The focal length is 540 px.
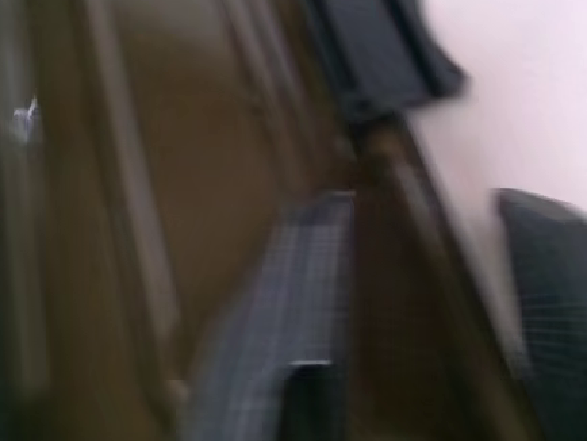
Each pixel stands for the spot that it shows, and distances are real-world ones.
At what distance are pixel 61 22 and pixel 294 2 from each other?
0.161ft

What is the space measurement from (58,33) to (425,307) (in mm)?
91

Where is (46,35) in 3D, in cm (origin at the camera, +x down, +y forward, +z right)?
(-3.8, 11.1, -5.0)

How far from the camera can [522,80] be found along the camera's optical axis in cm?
11.5

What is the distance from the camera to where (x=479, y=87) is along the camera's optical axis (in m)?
0.116

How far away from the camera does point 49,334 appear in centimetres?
8.6

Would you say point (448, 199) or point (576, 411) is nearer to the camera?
point (576, 411)

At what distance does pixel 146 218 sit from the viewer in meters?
0.094

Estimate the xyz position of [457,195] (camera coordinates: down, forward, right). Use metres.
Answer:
(-0.005, 0.096, 0.030)

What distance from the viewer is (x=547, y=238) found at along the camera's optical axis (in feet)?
0.235

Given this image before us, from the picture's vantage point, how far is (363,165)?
4.00 inches

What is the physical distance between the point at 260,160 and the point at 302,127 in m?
0.011

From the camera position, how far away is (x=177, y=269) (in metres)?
0.090

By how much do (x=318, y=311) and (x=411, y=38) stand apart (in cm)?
6.8

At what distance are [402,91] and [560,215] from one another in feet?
0.136

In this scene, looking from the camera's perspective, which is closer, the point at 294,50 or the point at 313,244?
the point at 313,244

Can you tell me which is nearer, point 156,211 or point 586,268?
point 586,268

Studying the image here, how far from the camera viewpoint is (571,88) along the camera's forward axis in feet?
0.368

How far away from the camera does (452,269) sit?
0.297ft

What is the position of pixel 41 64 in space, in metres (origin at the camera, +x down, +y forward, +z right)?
(-0.031, 0.108, -0.050)

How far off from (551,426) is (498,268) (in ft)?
0.092
